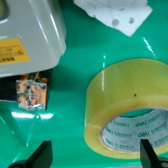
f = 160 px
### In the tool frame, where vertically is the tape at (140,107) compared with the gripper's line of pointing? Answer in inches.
1.8 inches up

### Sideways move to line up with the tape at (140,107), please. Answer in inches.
1.5 inches to the right

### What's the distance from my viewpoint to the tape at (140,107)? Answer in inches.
About 5.3 inches

